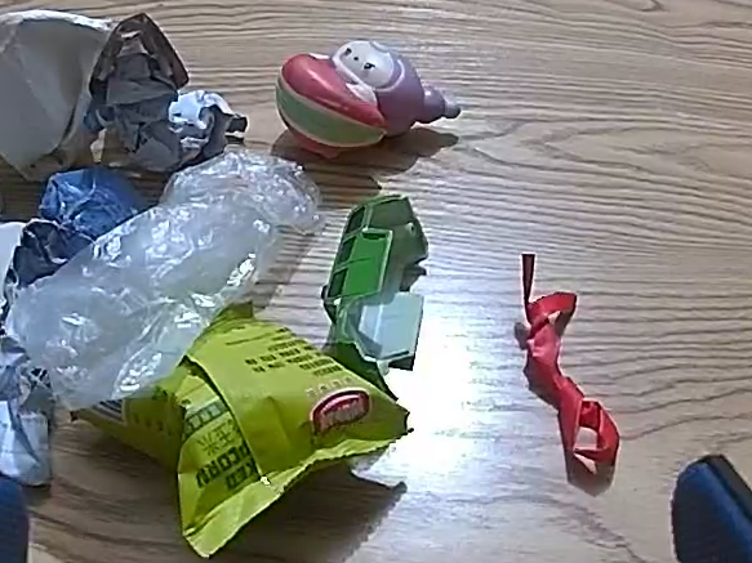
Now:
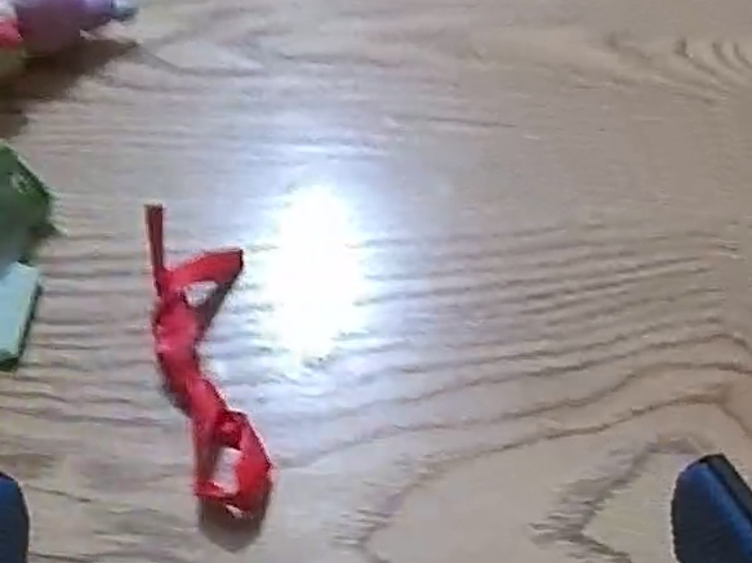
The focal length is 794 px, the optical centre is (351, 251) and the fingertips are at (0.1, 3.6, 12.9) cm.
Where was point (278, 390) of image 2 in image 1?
[610, 389]
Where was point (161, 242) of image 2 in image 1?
[529, 282]
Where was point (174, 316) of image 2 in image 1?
[542, 334]
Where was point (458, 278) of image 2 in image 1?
[718, 323]
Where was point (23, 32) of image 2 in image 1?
[383, 115]
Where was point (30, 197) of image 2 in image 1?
[414, 241]
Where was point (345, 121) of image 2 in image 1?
[622, 209]
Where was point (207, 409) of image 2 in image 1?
[572, 398]
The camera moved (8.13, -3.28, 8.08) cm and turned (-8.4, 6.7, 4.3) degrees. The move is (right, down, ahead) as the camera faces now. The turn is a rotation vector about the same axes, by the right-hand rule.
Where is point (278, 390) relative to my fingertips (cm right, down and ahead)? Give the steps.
In image 1: (610, 389)
Lens distortion: too large to triangulate
Depth by eye ≈ 20.2 cm
Right of the camera = (x − centre x) × depth / focal length = (278 − 351) × 20.2 / 794 = -1.9 cm
Down from the camera = (y − centre y) × depth / focal length = (390 − 251) × 20.2 / 794 = 3.5 cm
Offset = (right, down, depth) − fingertips = (-1.9, 3.5, 20.2) − (0.1, 3.6, 12.9) = (-2.0, -0.1, 7.3) cm
Between the fingers? no
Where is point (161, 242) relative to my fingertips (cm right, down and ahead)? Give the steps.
In image 1: (529, 282)
Lens distortion: small
Corrected for the turn = (529, 282) rotated by (8.4, -6.7, -4.3) degrees = (432, 156)
Parallax in x = 432 − 161 = 271 px
Pixels from centre = 432 − 351 = 81 px
Depth = (focal length × move right − pixels from centre × move ahead) / parallax = (794 × 8.13 − 81 × 8.08) / 271 = (6455.22 − 654.48) / 271 = 5800.74 / 271 = 21.4 cm
Right of the camera = (x − centre x) × depth / focal length = (161 − 351) × 21.4 / 794 = -5.1 cm
Down from the camera = (y − centre y) × depth / focal length = (242 − 251) × 21.4 / 794 = -0.2 cm
Offset = (right, down, depth) − fingertips = (-5.1, -0.2, 21.4) − (0.1, 3.6, 12.9) = (-5.2, -3.8, 8.5) cm
Between the fingers? no
